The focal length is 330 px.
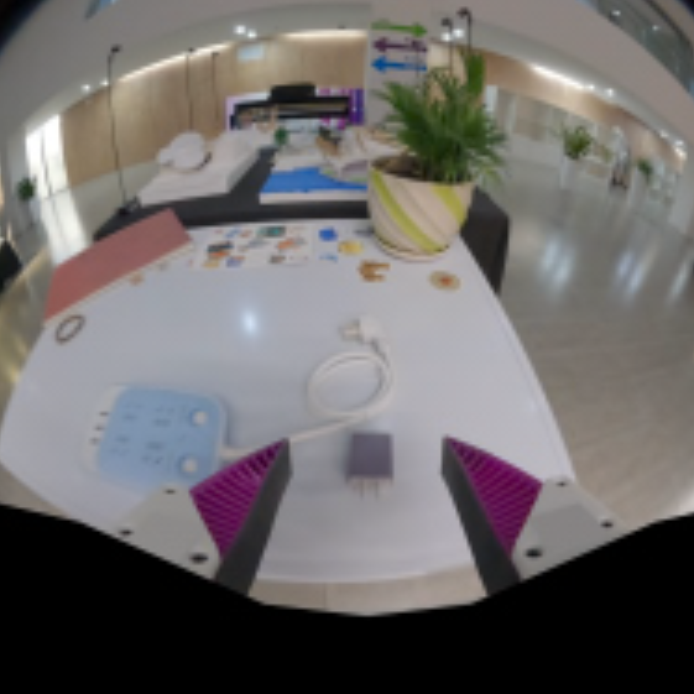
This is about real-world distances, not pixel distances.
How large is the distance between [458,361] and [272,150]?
1.31 m

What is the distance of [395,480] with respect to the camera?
11.09 inches

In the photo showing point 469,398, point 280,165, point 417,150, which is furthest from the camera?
point 280,165

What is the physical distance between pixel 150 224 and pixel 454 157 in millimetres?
681

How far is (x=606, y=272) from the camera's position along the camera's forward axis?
205.1cm

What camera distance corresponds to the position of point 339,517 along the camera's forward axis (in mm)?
258

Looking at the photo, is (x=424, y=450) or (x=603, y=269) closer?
(x=424, y=450)

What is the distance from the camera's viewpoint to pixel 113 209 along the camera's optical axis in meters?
2.98

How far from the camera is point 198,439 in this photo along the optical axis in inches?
10.65

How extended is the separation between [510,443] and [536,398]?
7.6 centimetres

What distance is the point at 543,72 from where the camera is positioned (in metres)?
3.06

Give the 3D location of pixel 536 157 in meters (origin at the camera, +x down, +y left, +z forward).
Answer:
(-3.272, -3.294, 4.230)

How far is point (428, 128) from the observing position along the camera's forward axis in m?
0.37

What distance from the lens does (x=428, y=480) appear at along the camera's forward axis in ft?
0.92

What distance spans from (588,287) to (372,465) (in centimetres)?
244.0

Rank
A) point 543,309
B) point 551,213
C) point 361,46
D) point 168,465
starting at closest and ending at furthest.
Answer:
point 168,465 → point 543,309 → point 551,213 → point 361,46

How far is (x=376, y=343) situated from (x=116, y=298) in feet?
1.51

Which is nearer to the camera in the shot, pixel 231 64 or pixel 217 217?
pixel 217 217

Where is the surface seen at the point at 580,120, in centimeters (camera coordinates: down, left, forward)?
(-403.0, -420.4, 352.4)

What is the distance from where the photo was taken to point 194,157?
842 millimetres

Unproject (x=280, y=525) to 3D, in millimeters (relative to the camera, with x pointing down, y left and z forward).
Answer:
(158, 61, 251)

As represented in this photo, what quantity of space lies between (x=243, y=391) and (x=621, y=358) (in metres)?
2.03

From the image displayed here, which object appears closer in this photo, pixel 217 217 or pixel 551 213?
pixel 217 217
